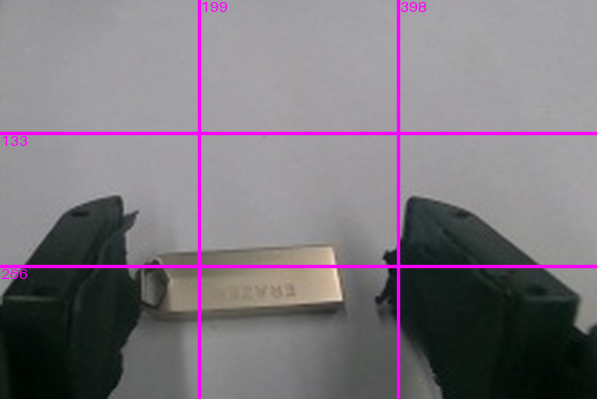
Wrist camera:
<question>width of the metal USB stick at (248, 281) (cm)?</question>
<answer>1.2cm</answer>
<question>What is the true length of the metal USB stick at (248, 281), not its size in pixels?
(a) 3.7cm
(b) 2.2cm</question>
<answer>a</answer>
